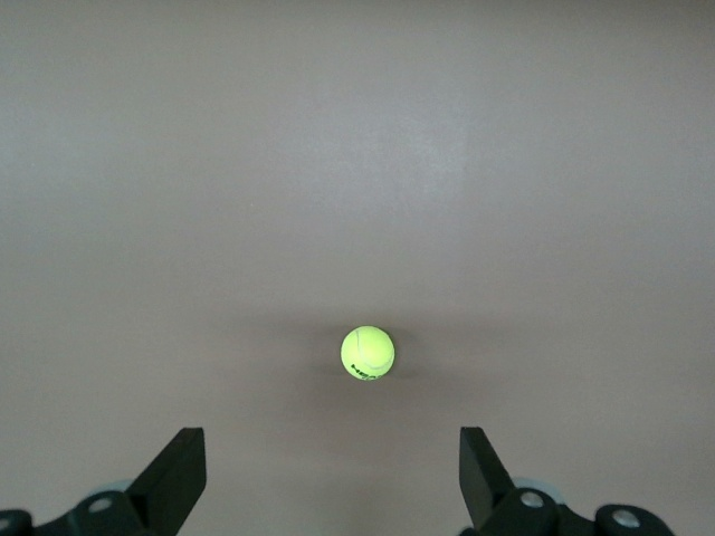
Width-wise, the small fuzzy yellow-green tennis ball comes in at 6.6 centimetres.
The estimated depth of the small fuzzy yellow-green tennis ball from the camera is 50.5 centimetres.
